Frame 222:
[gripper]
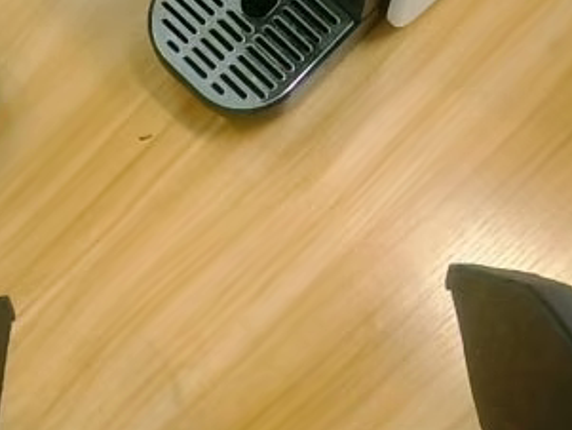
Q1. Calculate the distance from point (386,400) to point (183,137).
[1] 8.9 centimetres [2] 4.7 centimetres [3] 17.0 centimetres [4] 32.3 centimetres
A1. 3

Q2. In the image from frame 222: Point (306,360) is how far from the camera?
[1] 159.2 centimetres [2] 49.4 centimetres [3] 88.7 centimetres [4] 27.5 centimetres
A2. 4

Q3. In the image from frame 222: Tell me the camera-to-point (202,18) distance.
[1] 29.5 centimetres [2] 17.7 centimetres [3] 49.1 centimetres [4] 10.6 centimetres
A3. 1

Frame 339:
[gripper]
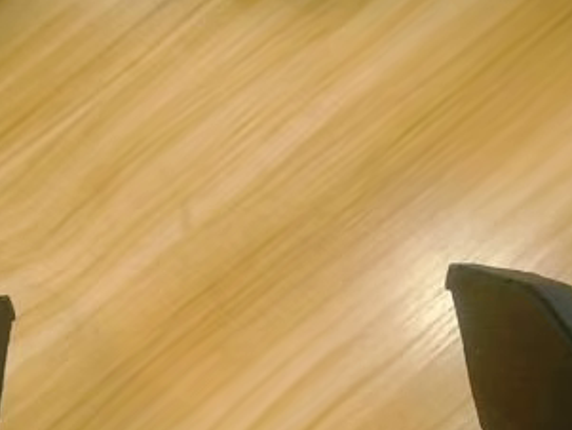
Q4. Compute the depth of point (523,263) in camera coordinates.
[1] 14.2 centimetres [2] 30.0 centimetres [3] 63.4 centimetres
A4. 2

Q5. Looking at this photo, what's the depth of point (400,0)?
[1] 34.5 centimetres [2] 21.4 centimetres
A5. 1

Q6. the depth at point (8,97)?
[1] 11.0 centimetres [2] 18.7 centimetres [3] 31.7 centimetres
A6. 3

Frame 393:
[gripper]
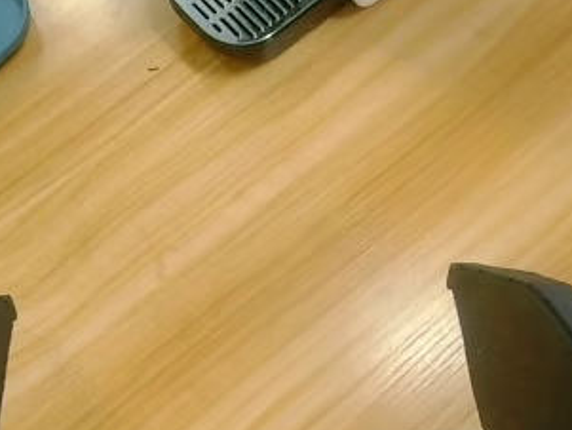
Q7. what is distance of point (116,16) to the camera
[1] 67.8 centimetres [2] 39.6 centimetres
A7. 2

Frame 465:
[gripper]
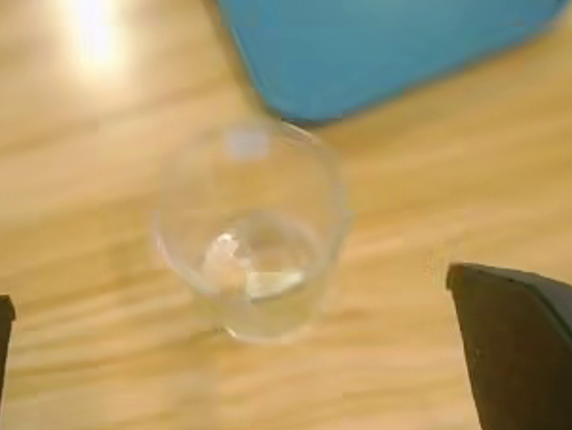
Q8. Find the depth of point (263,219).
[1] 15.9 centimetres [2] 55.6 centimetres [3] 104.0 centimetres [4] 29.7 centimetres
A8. 4

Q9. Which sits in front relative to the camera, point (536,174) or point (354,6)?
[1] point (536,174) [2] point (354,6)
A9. 1

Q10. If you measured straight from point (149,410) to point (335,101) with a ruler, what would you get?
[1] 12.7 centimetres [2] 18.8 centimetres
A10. 2

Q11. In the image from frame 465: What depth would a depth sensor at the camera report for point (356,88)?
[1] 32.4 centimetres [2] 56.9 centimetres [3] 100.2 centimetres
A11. 1

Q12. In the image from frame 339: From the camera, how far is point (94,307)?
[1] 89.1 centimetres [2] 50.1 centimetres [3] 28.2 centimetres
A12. 3

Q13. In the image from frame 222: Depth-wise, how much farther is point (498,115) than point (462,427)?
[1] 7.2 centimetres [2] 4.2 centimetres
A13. 2

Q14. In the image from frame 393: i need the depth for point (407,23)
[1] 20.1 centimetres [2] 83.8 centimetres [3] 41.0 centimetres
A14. 3

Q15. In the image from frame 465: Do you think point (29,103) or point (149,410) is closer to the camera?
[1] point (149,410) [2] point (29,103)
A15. 1

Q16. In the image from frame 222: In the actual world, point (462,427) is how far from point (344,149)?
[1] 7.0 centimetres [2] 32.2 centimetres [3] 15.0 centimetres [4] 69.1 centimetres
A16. 3

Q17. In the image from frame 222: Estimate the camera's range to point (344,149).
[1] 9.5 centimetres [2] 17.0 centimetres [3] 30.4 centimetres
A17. 3

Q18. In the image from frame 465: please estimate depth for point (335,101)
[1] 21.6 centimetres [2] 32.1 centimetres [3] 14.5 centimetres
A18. 2

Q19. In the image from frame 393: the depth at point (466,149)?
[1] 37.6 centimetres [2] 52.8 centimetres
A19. 1

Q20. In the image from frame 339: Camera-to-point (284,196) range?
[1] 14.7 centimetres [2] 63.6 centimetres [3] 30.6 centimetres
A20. 3

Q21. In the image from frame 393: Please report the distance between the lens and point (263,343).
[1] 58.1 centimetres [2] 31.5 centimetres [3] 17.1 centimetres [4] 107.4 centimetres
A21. 2

